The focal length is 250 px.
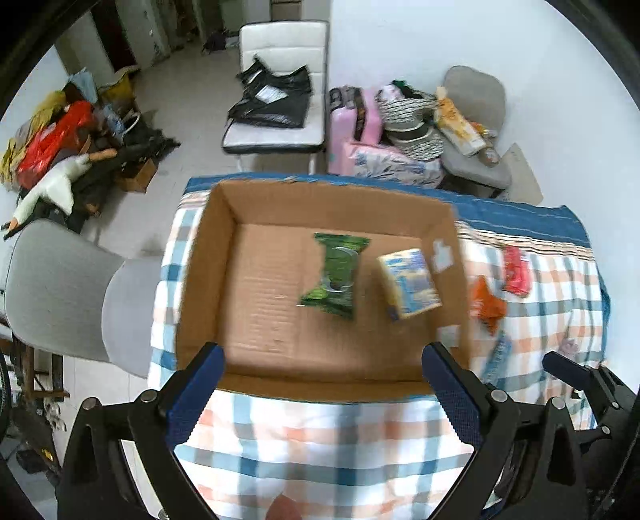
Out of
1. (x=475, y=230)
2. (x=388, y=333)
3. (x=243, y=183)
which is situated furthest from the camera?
(x=475, y=230)

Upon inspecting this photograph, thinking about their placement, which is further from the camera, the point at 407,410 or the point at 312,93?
the point at 312,93

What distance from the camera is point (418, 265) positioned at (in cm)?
32.7

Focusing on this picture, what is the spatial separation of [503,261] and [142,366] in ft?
3.24

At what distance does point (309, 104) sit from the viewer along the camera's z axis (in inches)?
37.02

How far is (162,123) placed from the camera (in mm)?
1495

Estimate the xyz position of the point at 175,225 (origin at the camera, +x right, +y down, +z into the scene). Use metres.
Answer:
(-0.272, -0.085, 0.389)

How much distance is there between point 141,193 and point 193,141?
52.4 centimetres

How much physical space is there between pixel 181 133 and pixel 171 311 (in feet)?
5.89

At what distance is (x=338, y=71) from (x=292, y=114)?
14.12 inches

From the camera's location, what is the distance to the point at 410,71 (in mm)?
806

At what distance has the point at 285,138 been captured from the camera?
86.5cm

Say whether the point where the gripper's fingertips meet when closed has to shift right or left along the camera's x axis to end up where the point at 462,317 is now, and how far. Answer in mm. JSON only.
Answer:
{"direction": "right", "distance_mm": 175}

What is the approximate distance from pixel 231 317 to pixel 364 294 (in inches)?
7.80

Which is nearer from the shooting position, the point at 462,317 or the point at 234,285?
the point at 462,317

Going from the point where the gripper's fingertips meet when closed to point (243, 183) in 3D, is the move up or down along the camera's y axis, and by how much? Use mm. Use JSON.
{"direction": "up", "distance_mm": 150}

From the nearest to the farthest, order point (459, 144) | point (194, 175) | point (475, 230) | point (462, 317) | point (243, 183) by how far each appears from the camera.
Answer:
point (462, 317) < point (243, 183) < point (475, 230) < point (459, 144) < point (194, 175)

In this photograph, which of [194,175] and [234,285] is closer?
[234,285]

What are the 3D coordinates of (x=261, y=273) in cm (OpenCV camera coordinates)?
(-9.1, 0.3, 35.9)

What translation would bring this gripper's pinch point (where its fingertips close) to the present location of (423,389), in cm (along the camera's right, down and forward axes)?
(12.0, 10.5, 12.0)

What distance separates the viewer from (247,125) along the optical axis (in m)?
0.88

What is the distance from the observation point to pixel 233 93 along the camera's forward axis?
5.333 feet

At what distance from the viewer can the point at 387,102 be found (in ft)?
2.58

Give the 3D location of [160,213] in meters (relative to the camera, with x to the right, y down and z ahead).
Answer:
(-0.966, -0.350, 1.205)

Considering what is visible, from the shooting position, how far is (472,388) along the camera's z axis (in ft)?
0.22

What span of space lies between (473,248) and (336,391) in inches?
13.85

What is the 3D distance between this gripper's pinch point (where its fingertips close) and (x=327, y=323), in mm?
214
